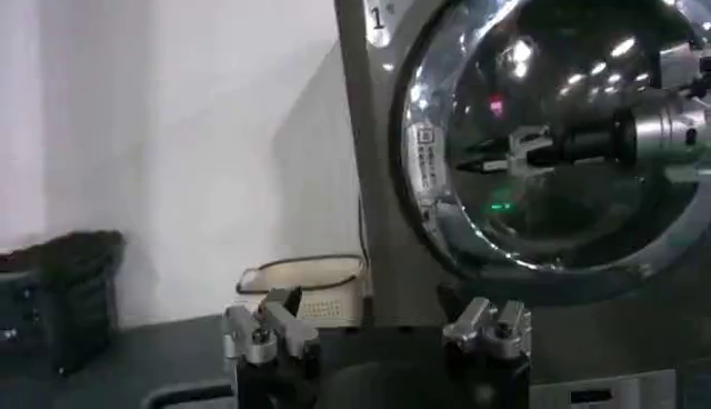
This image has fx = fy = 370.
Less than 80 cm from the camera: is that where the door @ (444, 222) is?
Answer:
Yep.
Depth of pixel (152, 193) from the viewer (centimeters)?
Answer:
132.4 cm.
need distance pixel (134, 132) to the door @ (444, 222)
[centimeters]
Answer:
119.4 cm.
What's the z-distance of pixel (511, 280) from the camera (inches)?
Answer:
24.2 in.
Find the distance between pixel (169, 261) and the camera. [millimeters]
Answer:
1357 mm.
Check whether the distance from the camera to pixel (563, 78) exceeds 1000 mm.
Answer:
Nope.
